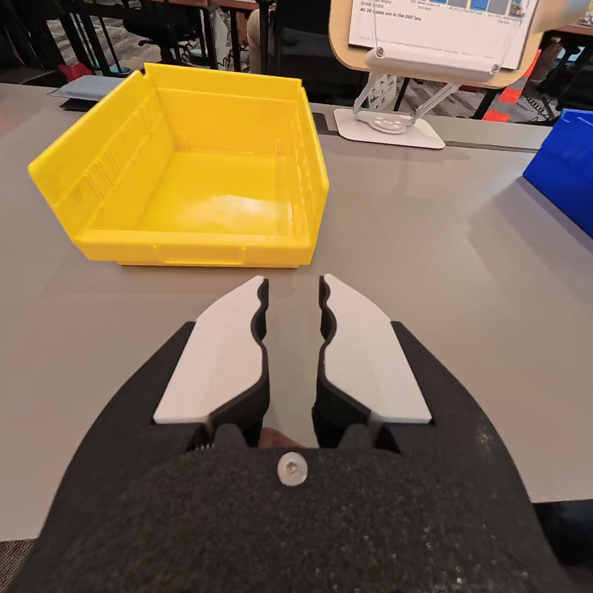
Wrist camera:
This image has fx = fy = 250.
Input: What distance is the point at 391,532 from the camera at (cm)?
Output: The depth is 4.1 cm.
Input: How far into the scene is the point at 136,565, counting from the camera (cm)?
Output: The camera is 3.8 cm from the point at 136,565.
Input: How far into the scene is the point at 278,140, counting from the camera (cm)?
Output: It's about 40.8 cm away.
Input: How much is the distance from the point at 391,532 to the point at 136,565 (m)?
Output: Around 0.040 m.
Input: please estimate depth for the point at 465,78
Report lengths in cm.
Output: 40.7 cm, roughly.
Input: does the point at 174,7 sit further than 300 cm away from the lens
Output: No
